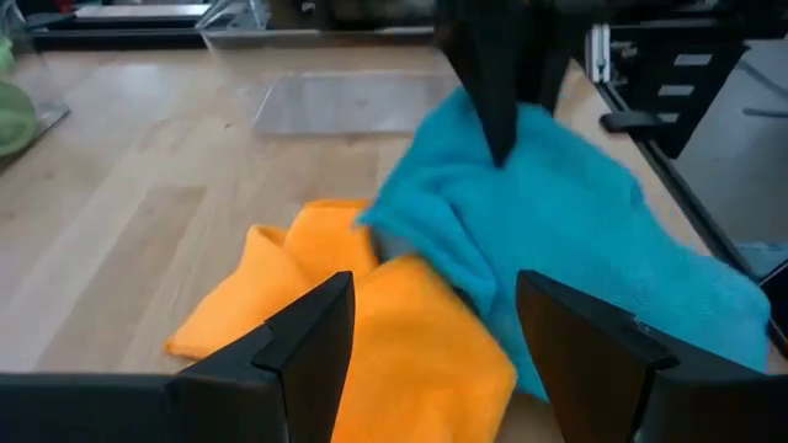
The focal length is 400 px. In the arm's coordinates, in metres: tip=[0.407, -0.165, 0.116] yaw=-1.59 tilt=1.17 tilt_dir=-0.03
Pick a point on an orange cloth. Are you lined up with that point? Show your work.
Orange cloth: at (431, 371)
Where the gripper would land, going straight down: (418, 422)
Offset right in the picture ≈ 0.007 m
Offset up in the picture ≈ 0.020 m
Picture right, in the arm's axes = (cos(yaw), sin(yaw)) = (cos(-1.59), sin(-1.59)) = (-0.019, -1.000)
Picture up, in the arm's axes = (-sin(yaw), cos(yaw)) = (1.000, -0.019)
Move = offset right × picture right + offset up × picture up = 0.007 × (-0.019, -1.000) + 0.020 × (1.000, -0.019) = (0.020, -0.007) m
Goal = tip + move = (0.407, -0.165) + (0.020, -0.007) = (0.427, -0.172) m
Distance to move = √(0.020² + (-0.007)²) = 0.021 m
Lined up (within 0.02 m)? 0.021 ≥ 0.02, so no
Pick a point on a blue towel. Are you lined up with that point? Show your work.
Blue towel: at (548, 215)
Where the gripper would land, going straight down: (418, 422)
Offset right in the picture ≈ 0.057 m
Offset up in the picture ≈ 0.063 m
Picture right, in the arm's axes = (cos(yaw), sin(yaw)) = (cos(-1.59), sin(-1.59)) = (-0.019, -1.000)
Picture up, in the arm's axes = (-sin(yaw), cos(yaw)) = (1.000, -0.019)
Move = offset right × picture right + offset up × picture up = 0.057 × (-0.019, -1.000) + 0.063 × (1.000, -0.019) = (0.062, -0.058) m
Goal = tip + move = (0.407, -0.165) + (0.062, -0.058) = (0.469, -0.223) m
Distance to move = √(0.062² + (-0.058)²) = 0.085 m
Lined up (within 0.02 m)? 0.085 ≥ 0.02, so no
